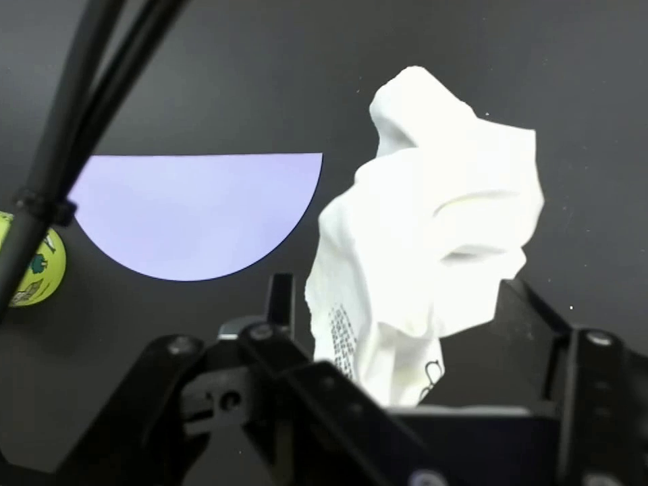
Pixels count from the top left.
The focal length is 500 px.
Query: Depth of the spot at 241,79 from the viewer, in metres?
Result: 0.476 metres
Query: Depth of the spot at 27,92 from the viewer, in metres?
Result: 0.483 metres
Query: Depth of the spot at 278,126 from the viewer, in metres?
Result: 0.471 metres
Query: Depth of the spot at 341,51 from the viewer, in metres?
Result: 0.476 metres
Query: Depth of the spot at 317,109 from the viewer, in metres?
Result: 0.471 metres
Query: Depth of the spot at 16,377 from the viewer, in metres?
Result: 0.461 metres
